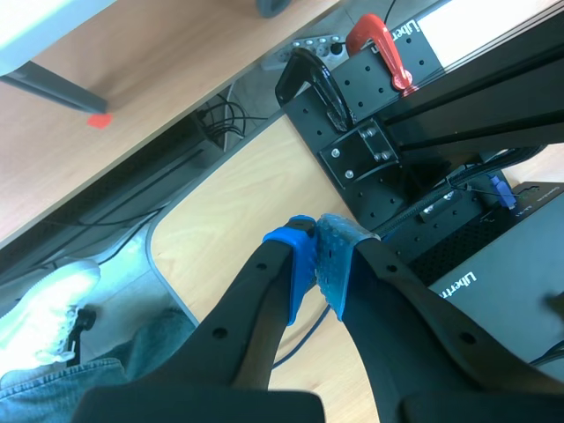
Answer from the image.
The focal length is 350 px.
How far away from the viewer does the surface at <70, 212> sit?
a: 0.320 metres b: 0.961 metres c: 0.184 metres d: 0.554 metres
d
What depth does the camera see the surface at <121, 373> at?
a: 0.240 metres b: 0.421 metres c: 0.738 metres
c
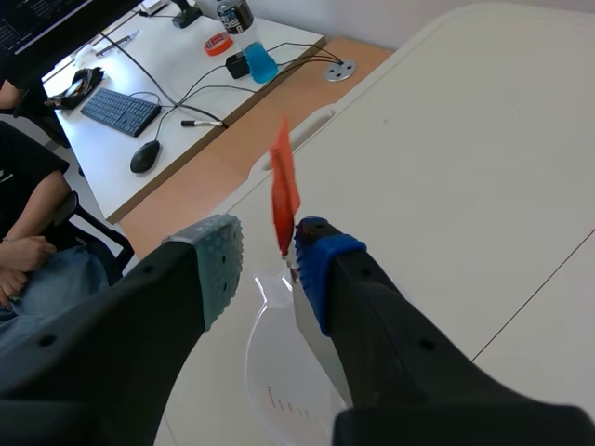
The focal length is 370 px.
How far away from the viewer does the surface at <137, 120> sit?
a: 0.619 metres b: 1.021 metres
b
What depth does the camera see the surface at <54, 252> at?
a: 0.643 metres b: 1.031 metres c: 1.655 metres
b
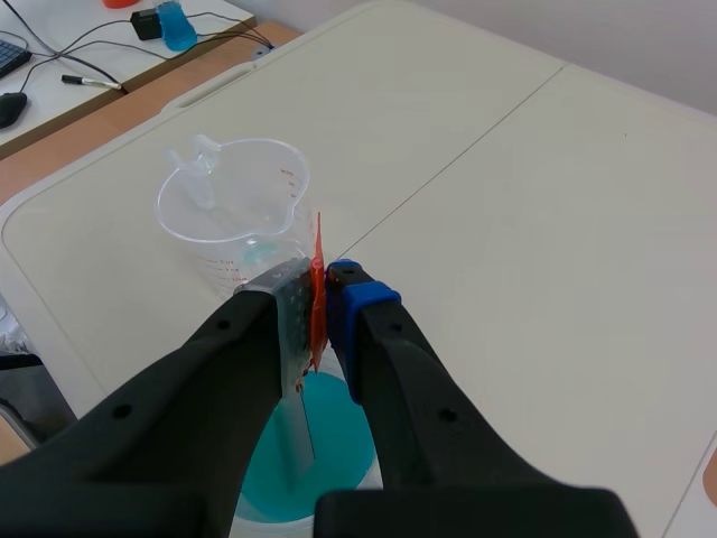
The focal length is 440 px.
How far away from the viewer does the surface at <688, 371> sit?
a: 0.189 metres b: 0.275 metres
b
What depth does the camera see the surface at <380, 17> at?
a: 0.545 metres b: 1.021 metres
a
